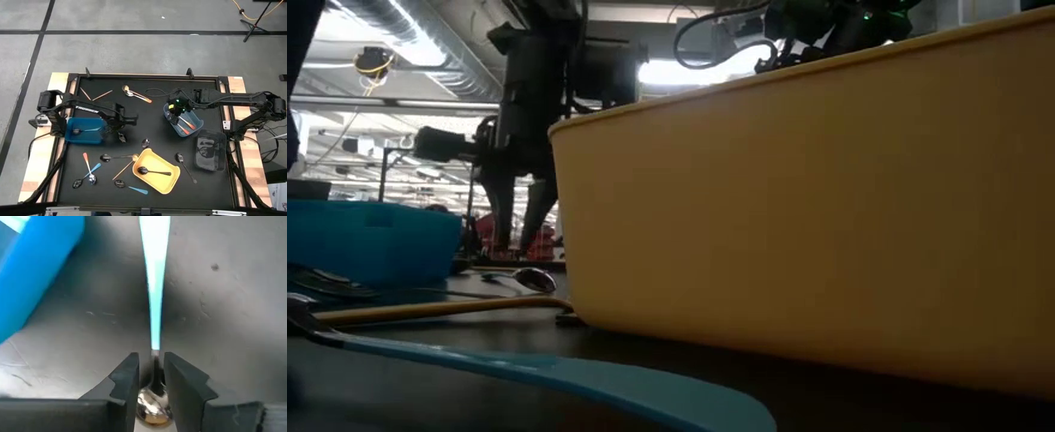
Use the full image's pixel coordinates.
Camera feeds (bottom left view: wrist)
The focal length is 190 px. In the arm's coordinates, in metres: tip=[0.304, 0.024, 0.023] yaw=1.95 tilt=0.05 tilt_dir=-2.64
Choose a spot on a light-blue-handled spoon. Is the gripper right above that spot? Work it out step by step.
Light-blue-handled spoon: at (153, 282)
Spot straight below the gripper: (146, 336)
Offset right in the picture ≈ 0.004 m
Offset up in the picture ≈ 0.040 m
Picture right, in the arm's axes = (cos(yaw), sin(yaw)) = (cos(1.95), sin(1.95)) = (-0.370, 0.929)
Picture up, in the arm's axes = (-sin(yaw), cos(yaw)) = (-0.929, -0.370)
Move = offset right * picture right + offset up * picture up = 0.004 * (-0.370, 0.929) + 0.040 * (-0.929, -0.370) = (-0.039, -0.011) m
New position = tip + move = (0.304, 0.024) + (-0.039, -0.011) = (0.265, 0.013) m
Distance to move = sqrt((-0.039)^2 + (-0.011)^2) = 0.041 m
Lined up (within 0.02 m)? 0.041 >= 0.02, so no
